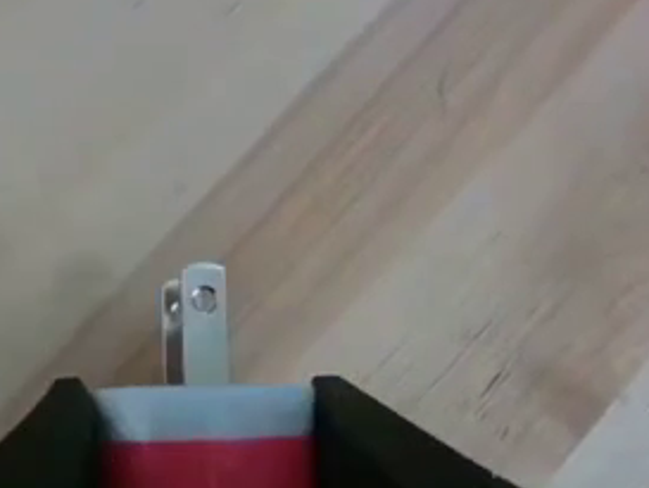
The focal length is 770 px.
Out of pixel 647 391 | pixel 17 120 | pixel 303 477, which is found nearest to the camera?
pixel 303 477

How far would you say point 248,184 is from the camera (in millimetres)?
131

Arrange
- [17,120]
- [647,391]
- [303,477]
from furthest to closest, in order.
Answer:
[647,391], [17,120], [303,477]

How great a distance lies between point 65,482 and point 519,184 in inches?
3.97

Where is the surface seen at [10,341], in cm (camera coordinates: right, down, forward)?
(-4.8, 1.5, 11.3)

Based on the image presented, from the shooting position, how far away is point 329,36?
0.465ft

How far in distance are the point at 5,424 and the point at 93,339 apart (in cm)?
1.9

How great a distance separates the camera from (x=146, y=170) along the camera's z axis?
126mm

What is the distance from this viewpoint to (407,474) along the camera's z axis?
0.078 m

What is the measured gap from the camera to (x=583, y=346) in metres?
0.144

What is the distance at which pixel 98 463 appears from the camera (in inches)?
3.52

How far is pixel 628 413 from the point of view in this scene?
0.473 ft

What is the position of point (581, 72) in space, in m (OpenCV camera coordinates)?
(0.045, -0.031, 0.156)

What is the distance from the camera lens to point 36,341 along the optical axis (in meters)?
0.115

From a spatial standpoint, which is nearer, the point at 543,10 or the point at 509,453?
the point at 509,453

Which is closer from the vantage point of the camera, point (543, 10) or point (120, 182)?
point (120, 182)

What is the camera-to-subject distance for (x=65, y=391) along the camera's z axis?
9.6 centimetres

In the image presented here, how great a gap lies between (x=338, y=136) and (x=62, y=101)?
47 millimetres

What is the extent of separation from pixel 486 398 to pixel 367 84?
5.7 centimetres

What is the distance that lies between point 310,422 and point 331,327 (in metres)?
0.035

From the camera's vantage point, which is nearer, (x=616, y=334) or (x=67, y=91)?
(x=67, y=91)

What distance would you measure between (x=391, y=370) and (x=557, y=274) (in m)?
0.035

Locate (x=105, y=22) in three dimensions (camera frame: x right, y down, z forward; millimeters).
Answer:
(-37, -38, 129)
